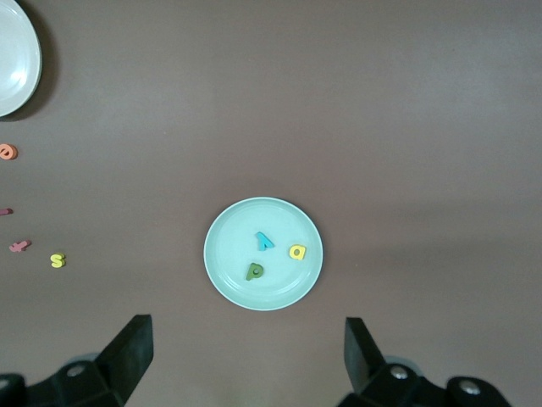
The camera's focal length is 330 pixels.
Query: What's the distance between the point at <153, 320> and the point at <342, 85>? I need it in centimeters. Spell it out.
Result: Fifty-three centimetres.
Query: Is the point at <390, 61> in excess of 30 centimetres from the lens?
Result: Yes.
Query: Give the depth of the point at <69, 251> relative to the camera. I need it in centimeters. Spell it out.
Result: Fifty-eight centimetres.
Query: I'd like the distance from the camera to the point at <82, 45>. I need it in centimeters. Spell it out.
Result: Fifty-one centimetres.
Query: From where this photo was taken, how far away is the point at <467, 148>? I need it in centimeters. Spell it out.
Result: Fifty-three centimetres.
